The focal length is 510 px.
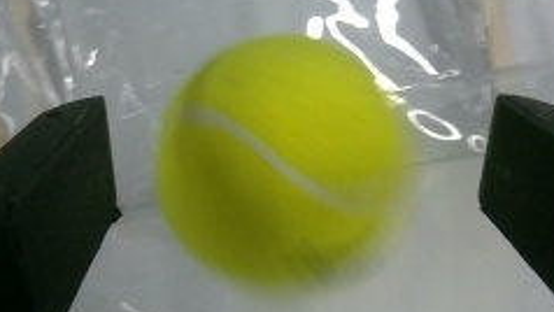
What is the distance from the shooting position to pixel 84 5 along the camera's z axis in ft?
0.872

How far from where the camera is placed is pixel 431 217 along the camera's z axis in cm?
27.8

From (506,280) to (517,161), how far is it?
0.213m

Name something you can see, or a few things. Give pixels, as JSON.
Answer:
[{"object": "tennis ball", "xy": [282, 173]}]

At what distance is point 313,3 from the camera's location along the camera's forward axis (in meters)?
0.269

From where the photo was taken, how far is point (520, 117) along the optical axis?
94mm

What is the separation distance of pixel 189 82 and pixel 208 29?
1.21 inches

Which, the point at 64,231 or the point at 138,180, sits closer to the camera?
the point at 64,231

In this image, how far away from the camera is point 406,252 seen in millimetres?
278

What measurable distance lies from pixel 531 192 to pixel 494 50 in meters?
0.204

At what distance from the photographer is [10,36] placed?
259 mm

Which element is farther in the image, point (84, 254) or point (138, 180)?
point (138, 180)

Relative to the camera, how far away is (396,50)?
0.271m

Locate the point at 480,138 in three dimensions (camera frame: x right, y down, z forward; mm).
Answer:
(109, -10, 275)

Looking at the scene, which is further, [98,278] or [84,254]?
[98,278]

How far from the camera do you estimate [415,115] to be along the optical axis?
0.897 feet

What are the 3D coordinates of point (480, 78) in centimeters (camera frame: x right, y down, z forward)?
(10.9, -4.2, 27.3)

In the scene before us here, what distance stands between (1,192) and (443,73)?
24.6cm
